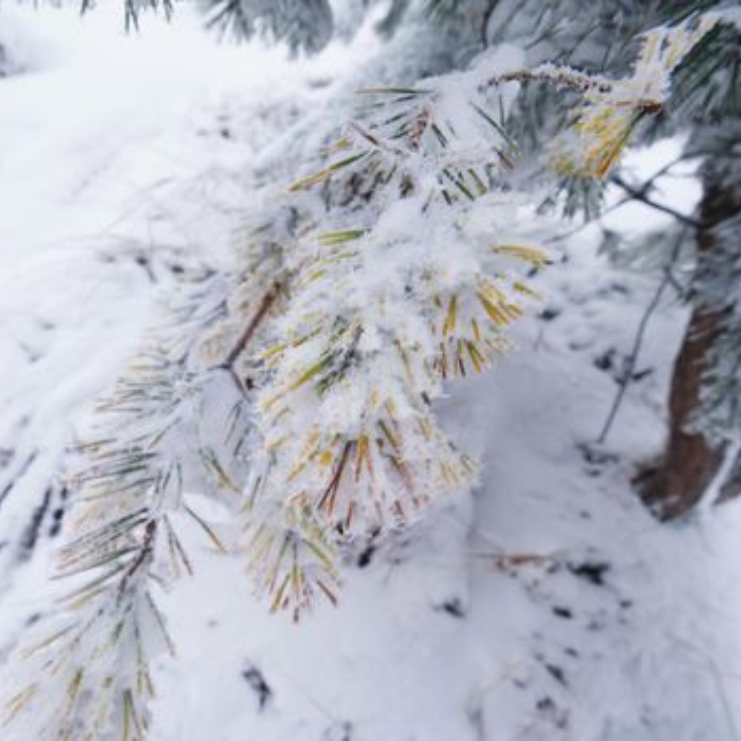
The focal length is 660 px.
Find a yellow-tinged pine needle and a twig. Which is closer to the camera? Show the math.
Yellow-tinged pine needle: pixel (324, 174), depth ≈ 46.2 cm
Twig: pixel (640, 337), depth ≈ 113.8 cm
Comparison: 46.2 < 113.8
Answer: yellow-tinged pine needle
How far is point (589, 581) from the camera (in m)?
1.024
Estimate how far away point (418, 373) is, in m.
0.389
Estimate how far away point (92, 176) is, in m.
1.496
